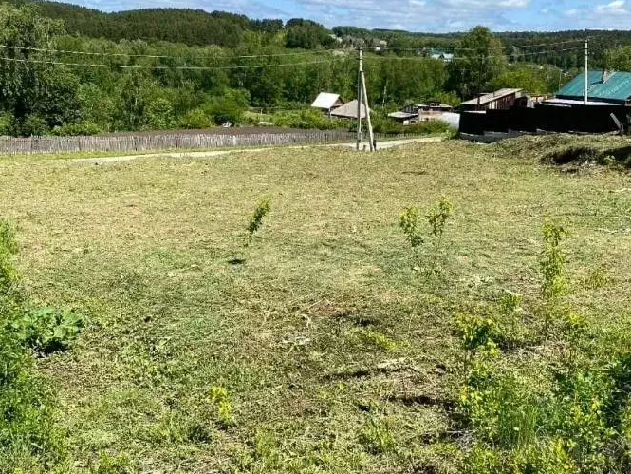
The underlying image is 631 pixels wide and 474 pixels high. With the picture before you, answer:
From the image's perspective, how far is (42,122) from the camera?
133 feet

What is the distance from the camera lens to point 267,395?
15.7 ft

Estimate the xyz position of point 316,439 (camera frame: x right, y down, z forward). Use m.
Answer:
(0.01, 1.40, 4.20)

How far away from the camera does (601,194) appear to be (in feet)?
38.6

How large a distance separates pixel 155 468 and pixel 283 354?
1.59 metres

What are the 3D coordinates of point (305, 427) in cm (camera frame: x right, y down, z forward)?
(-7, 136, 433)

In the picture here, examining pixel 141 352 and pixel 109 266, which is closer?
pixel 141 352

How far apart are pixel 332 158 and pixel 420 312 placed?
17.0 m

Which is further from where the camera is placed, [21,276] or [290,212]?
[290,212]

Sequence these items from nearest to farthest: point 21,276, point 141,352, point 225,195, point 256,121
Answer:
1. point 141,352
2. point 21,276
3. point 225,195
4. point 256,121

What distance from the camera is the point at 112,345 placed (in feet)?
19.4

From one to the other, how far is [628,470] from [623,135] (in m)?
17.9

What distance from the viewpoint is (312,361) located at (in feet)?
17.1

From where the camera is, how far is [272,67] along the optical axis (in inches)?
3073

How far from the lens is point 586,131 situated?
70.2 feet

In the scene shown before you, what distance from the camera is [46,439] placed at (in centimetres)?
433

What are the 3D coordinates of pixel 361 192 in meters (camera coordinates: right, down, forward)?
(1.11, -1.09, 14.06)

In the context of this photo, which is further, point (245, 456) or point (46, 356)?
point (46, 356)

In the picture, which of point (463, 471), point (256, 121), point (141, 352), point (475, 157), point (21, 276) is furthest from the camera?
point (256, 121)

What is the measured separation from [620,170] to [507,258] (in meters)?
8.87

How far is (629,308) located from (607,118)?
17.8 meters

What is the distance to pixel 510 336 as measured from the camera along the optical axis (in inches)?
202

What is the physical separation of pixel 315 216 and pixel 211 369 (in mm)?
6147
